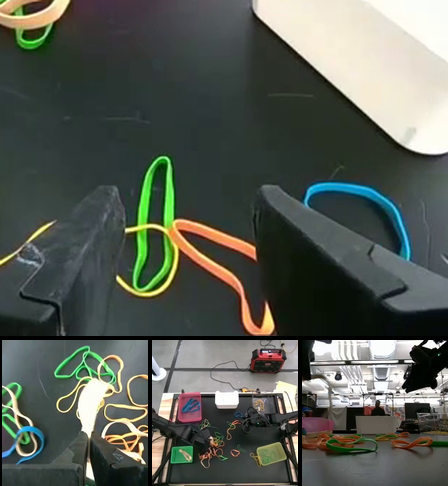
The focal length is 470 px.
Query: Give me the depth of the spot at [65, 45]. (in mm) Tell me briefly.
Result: About 335 mm from the camera.
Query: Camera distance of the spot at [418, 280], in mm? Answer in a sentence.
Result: That's 70 mm.
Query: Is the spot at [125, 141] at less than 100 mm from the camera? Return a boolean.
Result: False
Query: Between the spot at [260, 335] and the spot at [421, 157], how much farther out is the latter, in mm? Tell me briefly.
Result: Estimated 60 mm.
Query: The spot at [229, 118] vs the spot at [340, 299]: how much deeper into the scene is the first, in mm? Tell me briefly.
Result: Looks like 237 mm.
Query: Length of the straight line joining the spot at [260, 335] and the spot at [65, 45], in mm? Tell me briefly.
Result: 240 mm or so.
